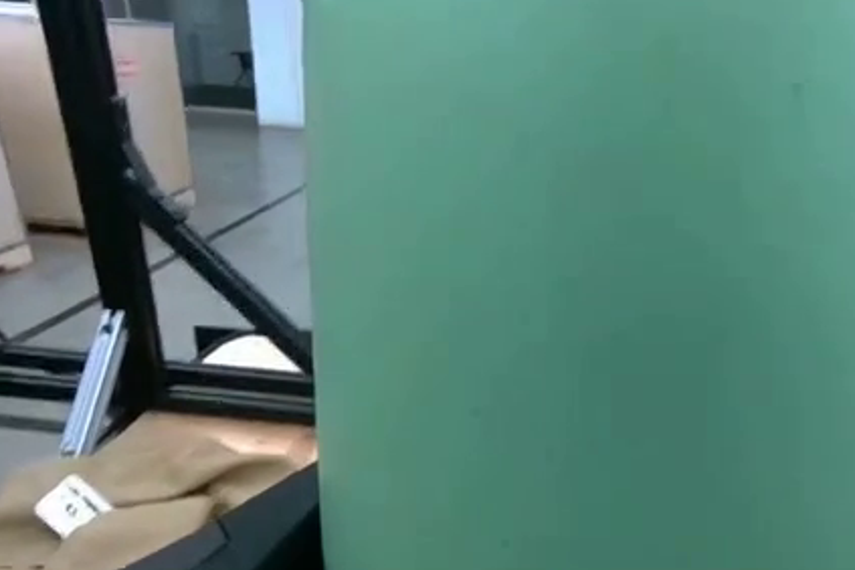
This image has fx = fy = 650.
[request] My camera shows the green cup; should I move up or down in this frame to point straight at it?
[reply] up
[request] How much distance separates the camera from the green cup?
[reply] 5.0 cm
